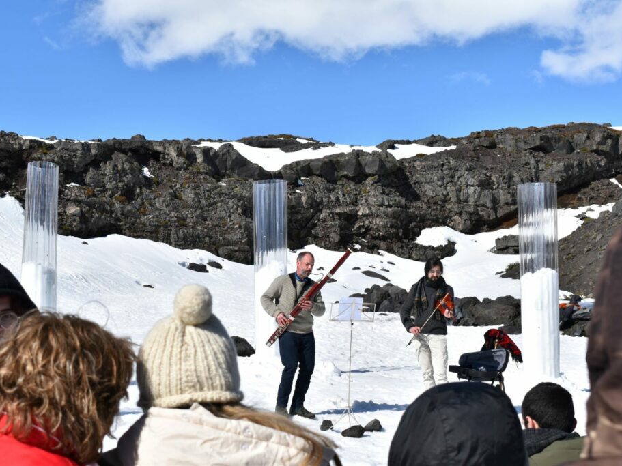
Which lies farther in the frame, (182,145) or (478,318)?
(182,145)

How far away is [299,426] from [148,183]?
1397 inches

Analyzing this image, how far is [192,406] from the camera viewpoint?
178 cm

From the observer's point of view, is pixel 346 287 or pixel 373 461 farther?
pixel 346 287

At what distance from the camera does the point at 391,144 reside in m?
50.5

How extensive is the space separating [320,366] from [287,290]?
3.72 m

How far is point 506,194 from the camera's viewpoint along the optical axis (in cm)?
4228

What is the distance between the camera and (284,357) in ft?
22.8

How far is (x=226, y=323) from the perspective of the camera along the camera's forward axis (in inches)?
670

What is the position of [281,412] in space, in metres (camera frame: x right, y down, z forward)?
(-0.09, 0.53, 2.01)

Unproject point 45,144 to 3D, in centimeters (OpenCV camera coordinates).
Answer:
(-1330, -441, 3393)

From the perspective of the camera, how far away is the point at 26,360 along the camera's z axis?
168 cm

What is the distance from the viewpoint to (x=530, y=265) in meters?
10.8

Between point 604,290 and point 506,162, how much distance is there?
46087mm

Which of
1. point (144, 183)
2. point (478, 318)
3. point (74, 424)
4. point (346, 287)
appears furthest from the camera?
point (144, 183)

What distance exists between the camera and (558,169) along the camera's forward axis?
43.6 m

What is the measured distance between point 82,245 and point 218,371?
26.8 m

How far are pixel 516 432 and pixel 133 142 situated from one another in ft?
126

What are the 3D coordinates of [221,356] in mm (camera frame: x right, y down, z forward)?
(-250, 345, 1896)

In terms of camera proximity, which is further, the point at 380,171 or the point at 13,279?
the point at 380,171

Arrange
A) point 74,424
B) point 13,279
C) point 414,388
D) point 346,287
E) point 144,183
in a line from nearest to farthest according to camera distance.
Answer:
point 74,424 < point 13,279 < point 414,388 < point 346,287 < point 144,183

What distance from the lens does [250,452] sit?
176cm

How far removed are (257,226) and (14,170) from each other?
961 inches
